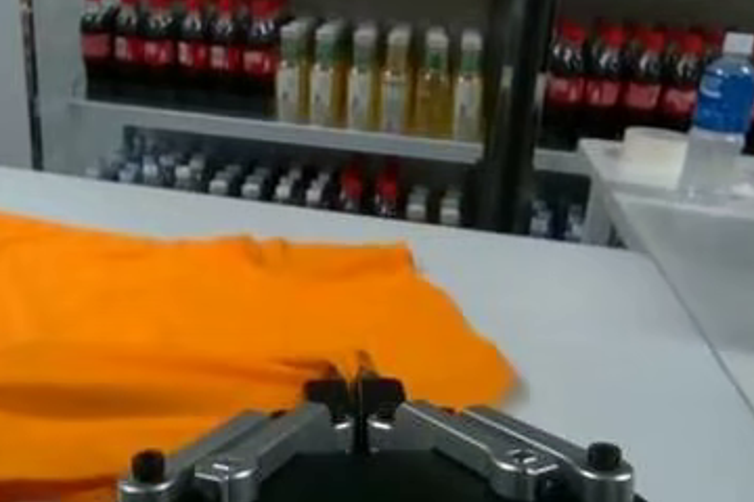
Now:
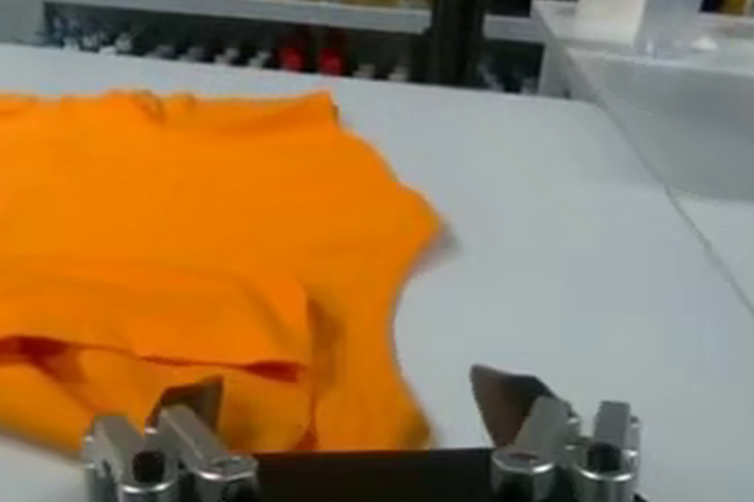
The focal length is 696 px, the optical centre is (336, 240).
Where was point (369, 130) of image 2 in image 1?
[441, 278]
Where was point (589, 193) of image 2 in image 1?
[640, 346]
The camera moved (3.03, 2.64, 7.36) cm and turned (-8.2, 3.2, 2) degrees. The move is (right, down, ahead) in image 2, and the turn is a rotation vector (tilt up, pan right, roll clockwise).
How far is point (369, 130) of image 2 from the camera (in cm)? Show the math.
Same point in image 1: (441, 278)
Lens distortion: small
With the camera's turn undone = (441, 278) rotated by (8.2, -3.2, -2) degrees = (401, 175)
Parallax in y = 175 - 130 = 45 px
Pixels from centre = 175 - 240 = -65 px
Depth = (focal length * move down - pixels from centre * move ahead) / parallax = (696 * 2.64 - (-65) * 7.36) / 45 = (1837.44 - (-478.4)) / 45 = 2315.84 / 45 = 51.5 cm
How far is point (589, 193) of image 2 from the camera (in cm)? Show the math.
Same point in image 1: (640, 346)
Lens distortion: small
With the camera's turn undone = (640, 346) rotated by (8.2, -3.2, -2) degrees = (594, 235)
Parallax in y = 235 - 193 = 42 px
Pixels from centre = 235 - 240 = -5 px
Depth = (focal length * move down - pixels from centre * move ahead) / parallax = (696 * 2.64 - (-5) * 7.36) / 42 = (1837.44 - (-36.8)) / 42 = 1874.24 / 42 = 44.6 cm
